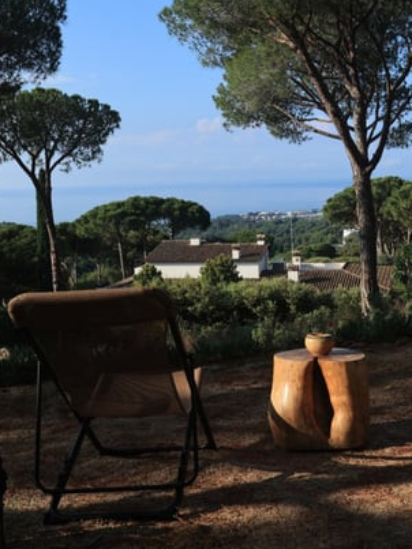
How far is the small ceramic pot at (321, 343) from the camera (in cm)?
289.3
